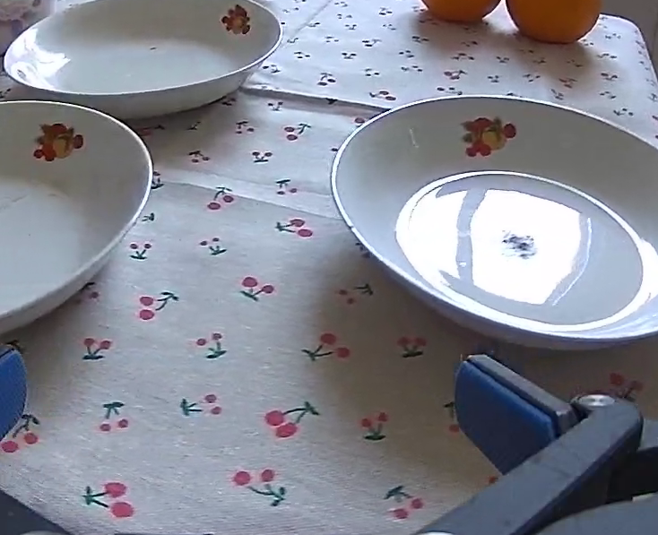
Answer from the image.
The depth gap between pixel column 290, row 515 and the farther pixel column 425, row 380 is 4.5 centimetres.
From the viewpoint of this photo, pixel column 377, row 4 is 54.3 centimetres away.
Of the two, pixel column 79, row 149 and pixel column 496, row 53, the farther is pixel column 496, row 53.
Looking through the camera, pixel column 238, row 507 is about 19.0 centimetres away.
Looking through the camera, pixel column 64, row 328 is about 24.0 centimetres away.
